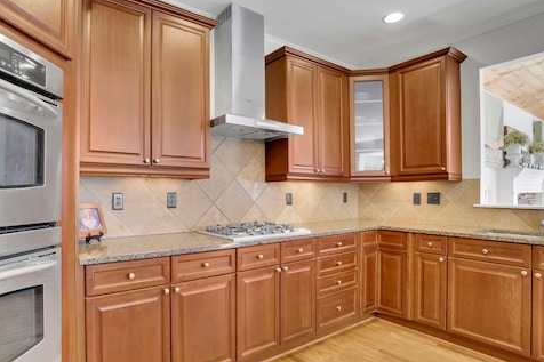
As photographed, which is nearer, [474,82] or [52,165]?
[52,165]

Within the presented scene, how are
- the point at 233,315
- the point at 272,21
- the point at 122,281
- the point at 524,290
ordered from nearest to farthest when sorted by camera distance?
the point at 122,281, the point at 233,315, the point at 524,290, the point at 272,21

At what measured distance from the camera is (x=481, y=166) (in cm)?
311

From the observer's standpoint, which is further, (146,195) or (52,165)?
(146,195)

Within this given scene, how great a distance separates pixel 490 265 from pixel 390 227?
0.77m

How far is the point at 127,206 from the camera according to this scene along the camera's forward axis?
217 centimetres

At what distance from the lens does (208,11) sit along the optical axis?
2661 millimetres

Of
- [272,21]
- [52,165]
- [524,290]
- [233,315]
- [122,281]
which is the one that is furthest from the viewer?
[272,21]

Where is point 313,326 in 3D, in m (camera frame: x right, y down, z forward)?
(0.32, 1.15, 2.55)

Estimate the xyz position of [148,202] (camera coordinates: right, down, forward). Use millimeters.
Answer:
(-914, 161, 2275)

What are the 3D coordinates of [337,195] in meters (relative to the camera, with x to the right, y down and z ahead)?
(0.72, 0.18, 3.74)

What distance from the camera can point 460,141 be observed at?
3199 mm

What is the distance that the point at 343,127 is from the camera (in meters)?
3.33

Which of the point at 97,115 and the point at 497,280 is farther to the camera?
the point at 497,280

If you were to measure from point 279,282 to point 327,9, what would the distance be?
217 centimetres

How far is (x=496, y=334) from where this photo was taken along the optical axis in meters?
2.51

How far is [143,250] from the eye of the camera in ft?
5.56

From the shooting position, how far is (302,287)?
8.14ft

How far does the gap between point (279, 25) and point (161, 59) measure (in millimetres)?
1290

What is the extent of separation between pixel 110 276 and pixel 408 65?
3.13 m

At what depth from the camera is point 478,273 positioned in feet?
8.60

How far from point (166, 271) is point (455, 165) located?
2.70m

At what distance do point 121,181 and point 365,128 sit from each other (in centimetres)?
239
